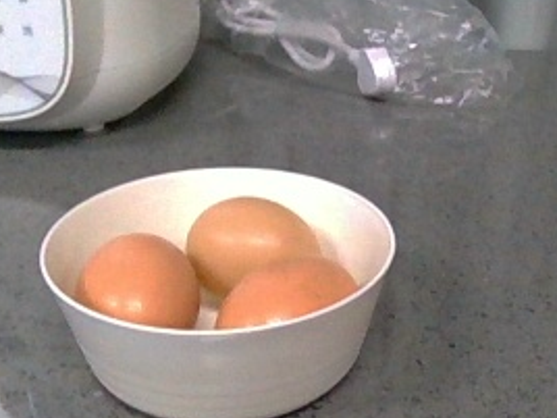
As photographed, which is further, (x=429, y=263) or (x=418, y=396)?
(x=429, y=263)

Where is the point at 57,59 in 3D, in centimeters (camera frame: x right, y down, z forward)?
(-11.6, -7.8, 45.2)

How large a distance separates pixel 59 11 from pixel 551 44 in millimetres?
449

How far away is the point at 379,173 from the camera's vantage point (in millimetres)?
462

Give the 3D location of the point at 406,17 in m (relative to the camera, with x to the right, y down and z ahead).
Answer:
(0.086, -0.127, 0.563)

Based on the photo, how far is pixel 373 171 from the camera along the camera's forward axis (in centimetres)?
46.5

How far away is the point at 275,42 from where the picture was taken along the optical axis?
646 millimetres

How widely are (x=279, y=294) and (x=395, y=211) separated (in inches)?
6.63

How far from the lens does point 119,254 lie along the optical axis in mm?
288

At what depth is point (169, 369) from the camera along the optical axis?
0.801 ft

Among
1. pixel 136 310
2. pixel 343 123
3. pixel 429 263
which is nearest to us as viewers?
pixel 136 310

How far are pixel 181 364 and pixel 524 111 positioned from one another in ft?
1.268

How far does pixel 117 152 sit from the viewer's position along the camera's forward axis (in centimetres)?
48.8

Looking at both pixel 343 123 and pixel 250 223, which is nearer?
pixel 250 223

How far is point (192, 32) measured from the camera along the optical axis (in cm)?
57.1

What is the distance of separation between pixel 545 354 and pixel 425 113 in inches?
10.93

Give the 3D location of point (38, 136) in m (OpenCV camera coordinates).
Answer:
(-0.144, -0.043, 0.516)

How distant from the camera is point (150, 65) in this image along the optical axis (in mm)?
506

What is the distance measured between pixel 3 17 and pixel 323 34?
0.249 meters

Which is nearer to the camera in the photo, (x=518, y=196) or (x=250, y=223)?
(x=250, y=223)

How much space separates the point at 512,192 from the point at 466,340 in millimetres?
150

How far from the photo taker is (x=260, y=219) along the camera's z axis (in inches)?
12.06

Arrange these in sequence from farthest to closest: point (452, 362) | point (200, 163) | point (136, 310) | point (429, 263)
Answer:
point (200, 163), point (429, 263), point (452, 362), point (136, 310)
